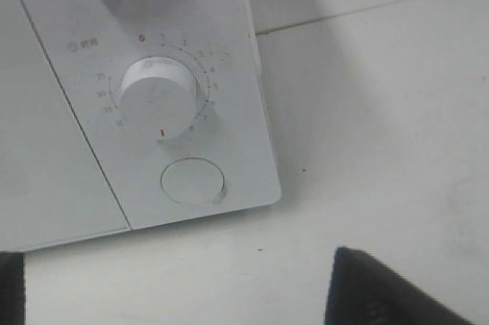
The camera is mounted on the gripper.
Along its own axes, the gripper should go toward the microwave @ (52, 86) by 0.057 metres to the left and 0.012 metres up.
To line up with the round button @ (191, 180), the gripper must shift right.
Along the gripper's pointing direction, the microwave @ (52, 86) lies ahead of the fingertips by 0.148 metres.
